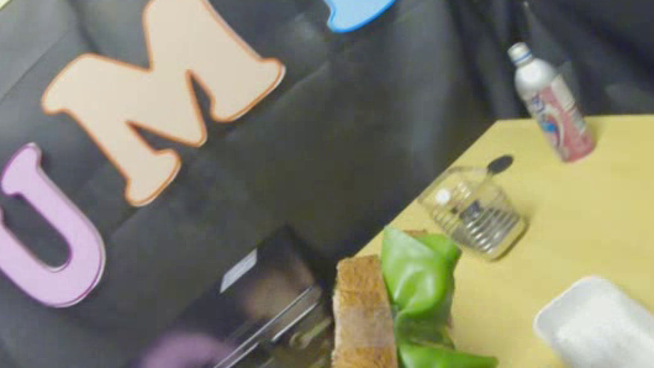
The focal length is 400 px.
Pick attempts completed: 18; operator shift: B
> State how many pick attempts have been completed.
18 pick attempts have been completed.
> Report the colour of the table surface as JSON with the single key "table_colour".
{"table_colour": "yellow"}
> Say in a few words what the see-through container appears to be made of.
Clear glass or plastic
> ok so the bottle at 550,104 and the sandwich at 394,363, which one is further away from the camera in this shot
bottle
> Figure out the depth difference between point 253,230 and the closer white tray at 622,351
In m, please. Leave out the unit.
0.491
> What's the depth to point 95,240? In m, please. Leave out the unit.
0.635
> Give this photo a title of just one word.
Tabletop
